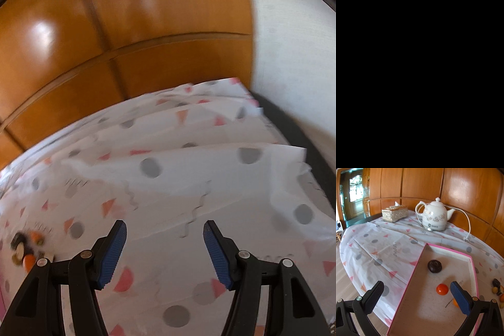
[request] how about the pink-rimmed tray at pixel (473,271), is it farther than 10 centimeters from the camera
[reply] Yes
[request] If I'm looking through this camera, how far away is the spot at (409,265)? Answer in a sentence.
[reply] The estimated depth of the spot at (409,265) from the camera is 23.4 centimeters.
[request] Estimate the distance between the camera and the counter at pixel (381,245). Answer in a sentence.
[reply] The counter at pixel (381,245) appears at a camera distance of 29.6 centimeters.
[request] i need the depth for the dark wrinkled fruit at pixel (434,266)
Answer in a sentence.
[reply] By my estimate, the dark wrinkled fruit at pixel (434,266) is 20.9 centimeters from the camera.
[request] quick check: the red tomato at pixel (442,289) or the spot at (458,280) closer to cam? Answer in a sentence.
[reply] Of the two, the red tomato at pixel (442,289) and the spot at (458,280), the one nearest the camera is the red tomato at pixel (442,289).
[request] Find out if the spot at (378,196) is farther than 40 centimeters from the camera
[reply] Yes
